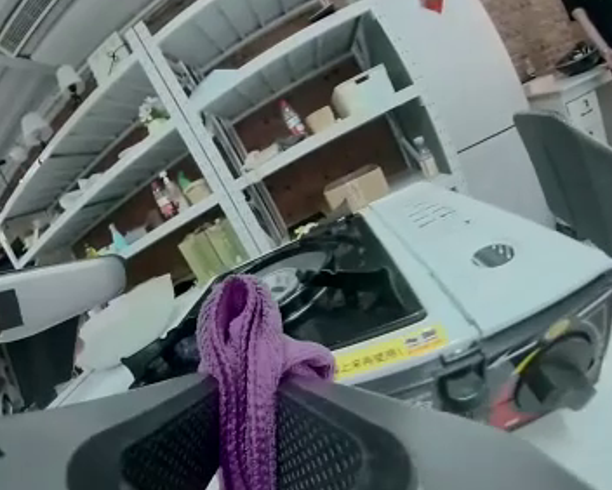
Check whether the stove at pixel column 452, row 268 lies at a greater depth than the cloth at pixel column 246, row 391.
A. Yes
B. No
A
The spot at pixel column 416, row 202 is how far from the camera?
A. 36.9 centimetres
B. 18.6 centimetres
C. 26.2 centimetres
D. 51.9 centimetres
C
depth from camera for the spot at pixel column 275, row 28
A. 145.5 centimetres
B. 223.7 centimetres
A
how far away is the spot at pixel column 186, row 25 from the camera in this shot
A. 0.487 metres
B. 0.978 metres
B
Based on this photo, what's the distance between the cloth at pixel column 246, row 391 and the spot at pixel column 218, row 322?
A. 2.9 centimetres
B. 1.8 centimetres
A
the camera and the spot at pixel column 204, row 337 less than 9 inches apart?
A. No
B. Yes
B
